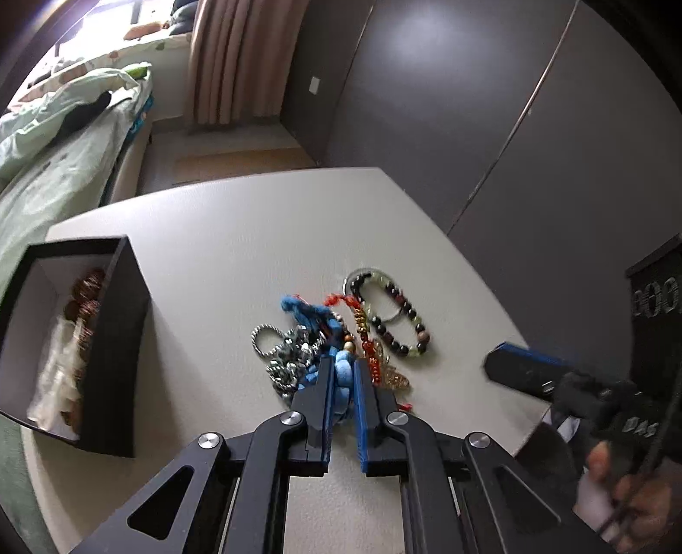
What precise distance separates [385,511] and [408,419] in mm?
91

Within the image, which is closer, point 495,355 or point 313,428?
point 313,428

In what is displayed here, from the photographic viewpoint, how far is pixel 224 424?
0.120 m

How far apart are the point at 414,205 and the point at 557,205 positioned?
36.4cm

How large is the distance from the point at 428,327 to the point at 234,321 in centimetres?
14.3

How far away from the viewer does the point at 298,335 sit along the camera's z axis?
0.502 ft

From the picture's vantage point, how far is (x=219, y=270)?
0.183m

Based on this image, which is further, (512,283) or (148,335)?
(512,283)

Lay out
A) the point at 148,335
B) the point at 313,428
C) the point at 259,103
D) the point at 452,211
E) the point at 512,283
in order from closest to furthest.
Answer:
the point at 313,428
the point at 148,335
the point at 512,283
the point at 452,211
the point at 259,103

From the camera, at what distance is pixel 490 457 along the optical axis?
2.04 inches

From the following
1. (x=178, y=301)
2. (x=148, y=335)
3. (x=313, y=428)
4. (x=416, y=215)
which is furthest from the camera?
(x=416, y=215)

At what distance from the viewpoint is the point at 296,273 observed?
200 mm

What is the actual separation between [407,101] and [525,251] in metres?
0.542

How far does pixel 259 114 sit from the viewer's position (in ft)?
4.439

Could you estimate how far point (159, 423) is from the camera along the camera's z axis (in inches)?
4.18

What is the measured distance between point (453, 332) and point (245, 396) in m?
0.162

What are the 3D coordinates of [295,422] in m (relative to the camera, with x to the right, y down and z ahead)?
(-0.014, 0.044, 0.071)

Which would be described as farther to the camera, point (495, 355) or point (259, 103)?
point (259, 103)

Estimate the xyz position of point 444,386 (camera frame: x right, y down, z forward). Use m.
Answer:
(0.074, 0.077, 0.168)

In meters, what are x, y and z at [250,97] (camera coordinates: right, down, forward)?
(-0.523, -1.060, 1.235)

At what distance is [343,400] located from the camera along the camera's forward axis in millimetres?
108

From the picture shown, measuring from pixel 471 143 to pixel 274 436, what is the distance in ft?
2.263

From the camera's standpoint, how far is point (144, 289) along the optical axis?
142 millimetres
